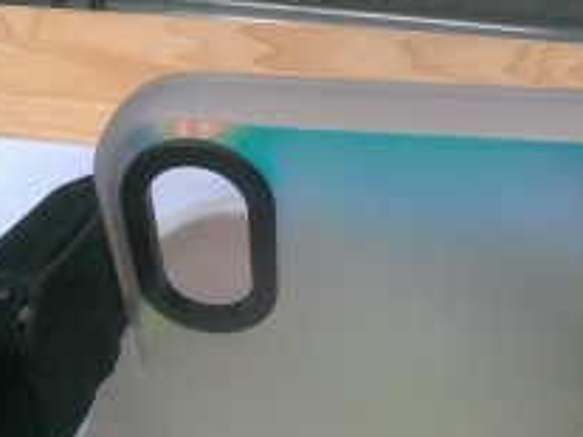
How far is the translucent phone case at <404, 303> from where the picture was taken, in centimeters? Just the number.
7.6
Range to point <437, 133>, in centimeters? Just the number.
6.3
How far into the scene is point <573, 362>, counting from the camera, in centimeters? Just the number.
8.1
